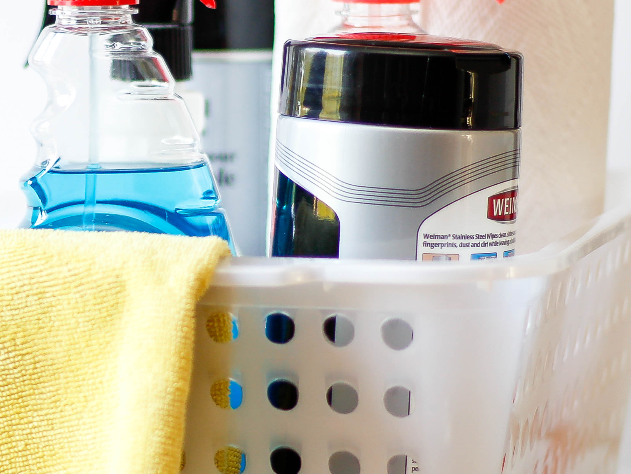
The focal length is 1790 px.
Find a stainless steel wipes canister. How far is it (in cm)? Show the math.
Position in the image: (398, 148)
Edge pixels: (275, 161), (518, 138)
Size in pixels = sqrt((518 - 275)^2 + (161 - 138)^2) = 244 px
Physical size ≈ 8.6 cm
Distance from the camera = focal length * physical size / size in pixels = 1790 * 8.6 / 244 = 63.1 cm
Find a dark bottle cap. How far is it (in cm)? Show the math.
Position in the image: (402, 80)
Edge pixels: (284, 75), (519, 88)
Size in pixels = sqrt((519 - 284)^2 + (88 - 75)^2) = 235 px
Physical size ≈ 8.2 cm
Distance from the camera = focal length * physical size / size in pixels = 1790 * 8.2 / 235 = 62.5 cm
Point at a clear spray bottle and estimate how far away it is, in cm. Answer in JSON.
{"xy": [105, 51], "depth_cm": 70.8}
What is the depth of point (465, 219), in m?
0.626
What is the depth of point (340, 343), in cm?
61.5
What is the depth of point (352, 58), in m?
0.630
